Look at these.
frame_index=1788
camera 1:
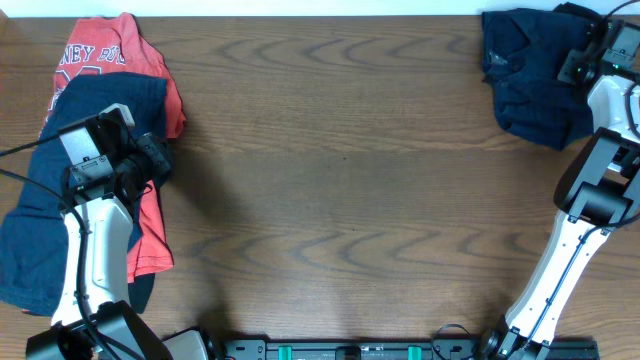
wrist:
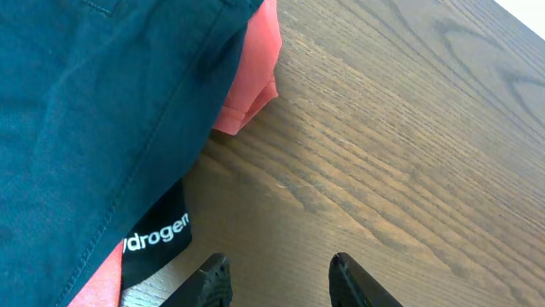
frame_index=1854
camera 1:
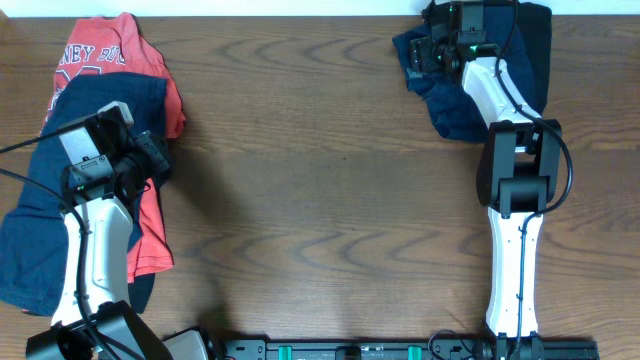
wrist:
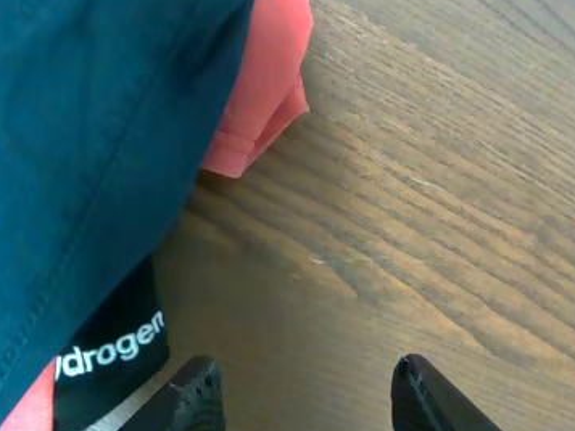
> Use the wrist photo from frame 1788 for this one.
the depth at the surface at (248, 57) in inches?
Its depth is about 8.8 inches.
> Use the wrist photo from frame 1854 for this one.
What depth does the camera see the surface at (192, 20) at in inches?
Roughly 8.0 inches.
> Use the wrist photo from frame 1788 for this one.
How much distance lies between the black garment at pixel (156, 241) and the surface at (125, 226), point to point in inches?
Approximately 0.8 inches.
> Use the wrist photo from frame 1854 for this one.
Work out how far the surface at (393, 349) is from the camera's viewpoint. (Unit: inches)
The camera is 9.6 inches from the surface at (393, 349).
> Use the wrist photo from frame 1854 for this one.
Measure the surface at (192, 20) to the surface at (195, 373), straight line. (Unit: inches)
Looks like 6.2 inches.
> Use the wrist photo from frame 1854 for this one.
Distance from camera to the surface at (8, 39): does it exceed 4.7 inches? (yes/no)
yes
